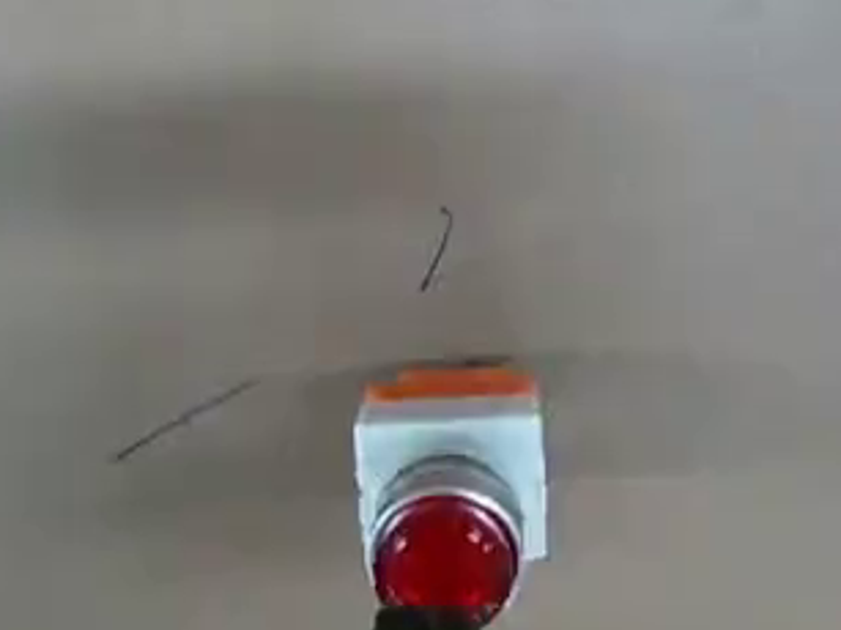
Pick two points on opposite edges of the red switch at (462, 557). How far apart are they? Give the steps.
Real size ≈ 2.4 cm
Opposite edges: (380, 542), (517, 567)
Size in pixels = √((517 - 380)² + (567 - 542)²) = 139 px
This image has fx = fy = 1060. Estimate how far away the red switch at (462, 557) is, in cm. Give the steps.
Distance from the camera = focal length · real size / size in pixels = 1060 · 2.4 / 139 = 18.3 cm
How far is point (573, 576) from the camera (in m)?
0.265
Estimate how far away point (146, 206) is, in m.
0.243
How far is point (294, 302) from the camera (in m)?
0.248
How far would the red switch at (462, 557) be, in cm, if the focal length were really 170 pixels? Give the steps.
Distance from the camera = focal length · real size / size in pixels = 170 · 2.4 / 139 = 2.9 cm
